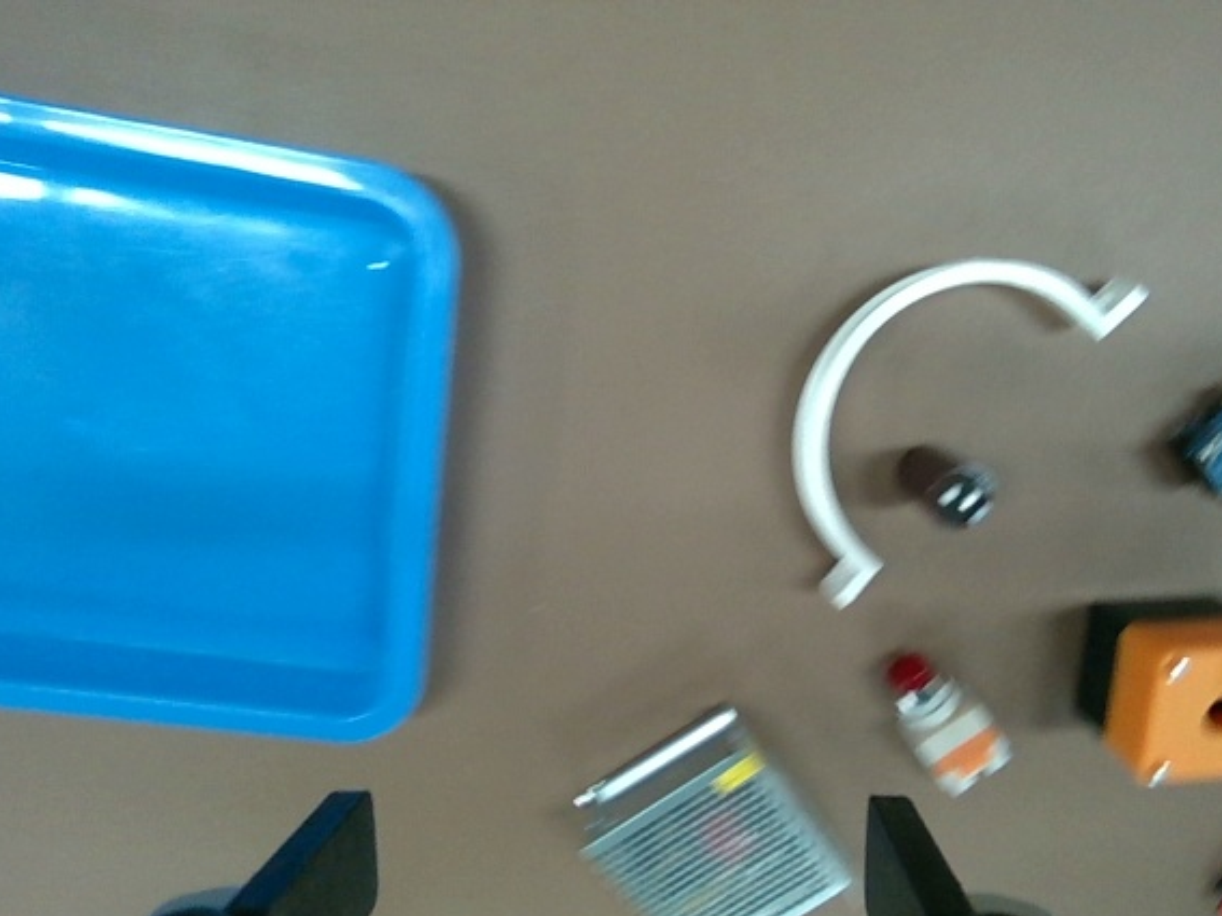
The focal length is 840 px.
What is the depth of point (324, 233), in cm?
36.2
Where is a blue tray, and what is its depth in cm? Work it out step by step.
Location: (218, 317)
Endpoints: (175, 723), (221, 139)
Span in pixels = √((221 − 175)² + (723 − 139)²) = 586 px
Real span ≈ 26.4 cm
Depth = focal length × real span ÷ span in pixels = 840 × 26.4 ÷ 586 = 37.8 cm
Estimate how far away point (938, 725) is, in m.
0.44
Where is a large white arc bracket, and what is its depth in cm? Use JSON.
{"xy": [1100, 313], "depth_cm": 37.2}
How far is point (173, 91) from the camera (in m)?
0.34
